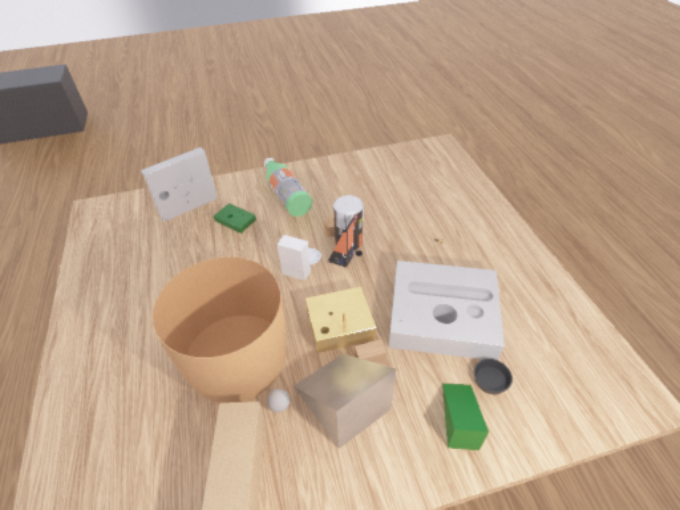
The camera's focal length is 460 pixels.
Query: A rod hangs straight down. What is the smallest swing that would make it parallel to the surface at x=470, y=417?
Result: 58°
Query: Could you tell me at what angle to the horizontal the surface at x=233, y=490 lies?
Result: 0°
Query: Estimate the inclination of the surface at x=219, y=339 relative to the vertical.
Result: 90°
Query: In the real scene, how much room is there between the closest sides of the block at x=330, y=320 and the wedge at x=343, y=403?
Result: 13 mm
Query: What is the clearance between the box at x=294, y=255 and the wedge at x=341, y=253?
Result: 45 mm
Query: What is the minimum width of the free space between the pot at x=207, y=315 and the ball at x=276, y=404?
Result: 18 mm
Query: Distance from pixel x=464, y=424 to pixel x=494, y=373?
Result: 165 mm
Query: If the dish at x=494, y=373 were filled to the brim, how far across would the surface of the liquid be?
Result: 62 mm
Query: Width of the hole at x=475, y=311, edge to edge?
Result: 33 mm
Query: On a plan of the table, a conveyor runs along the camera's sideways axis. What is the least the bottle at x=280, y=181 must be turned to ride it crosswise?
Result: 27°
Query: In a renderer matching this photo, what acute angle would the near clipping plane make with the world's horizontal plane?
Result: 44°
